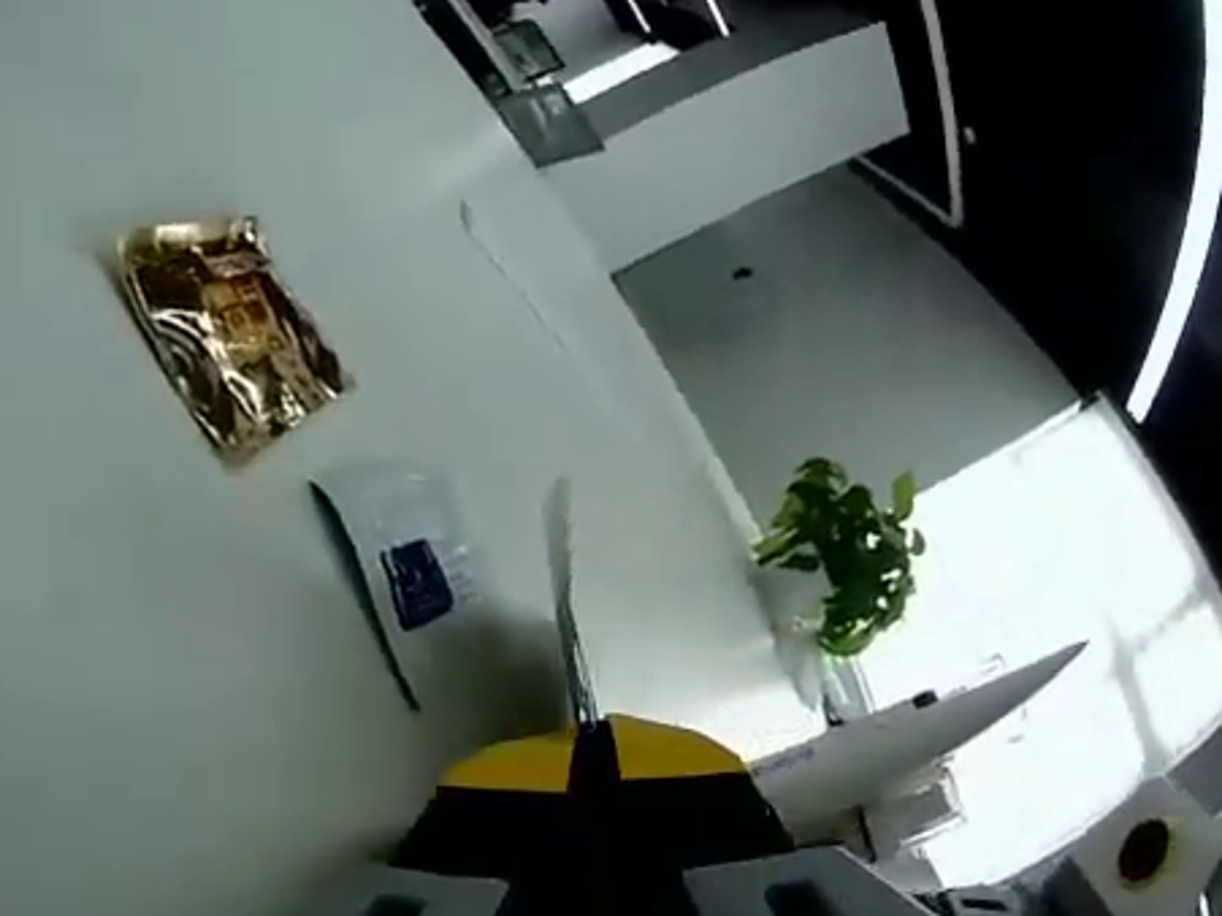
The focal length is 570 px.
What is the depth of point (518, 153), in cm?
78.4
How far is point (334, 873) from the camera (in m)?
0.08
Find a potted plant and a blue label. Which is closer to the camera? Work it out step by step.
Potted plant: pixel (849, 562), depth: about 91.9 cm
Blue label: pixel (402, 581), depth: about 14.7 cm
Comparison: 14.7 < 91.9
Answer: blue label
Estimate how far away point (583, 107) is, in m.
2.83
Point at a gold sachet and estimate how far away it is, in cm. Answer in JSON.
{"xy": [226, 340], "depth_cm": 12.2}
